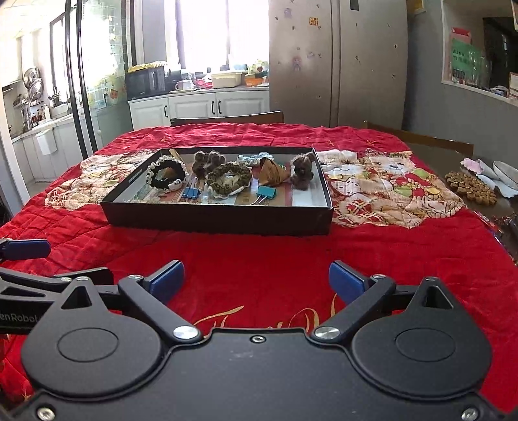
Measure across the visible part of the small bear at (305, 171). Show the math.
True size ≈ 3.3 cm
Edge pixels: (293, 170), (313, 172)
Size in pixels = sqrt((313 - 293)^2 + (172 - 170)^2) = 20 px
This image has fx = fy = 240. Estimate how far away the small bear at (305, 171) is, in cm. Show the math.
Depth = focal length * true size / size in pixels = 240 * 3.3 / 20 = 39.6 cm
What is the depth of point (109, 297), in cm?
7.1
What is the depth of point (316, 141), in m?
0.59
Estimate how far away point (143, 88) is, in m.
1.89
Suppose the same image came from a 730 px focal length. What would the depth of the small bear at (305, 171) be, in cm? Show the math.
Depth = focal length * true size / size in pixels = 730 * 3.3 / 20 = 120.5 cm
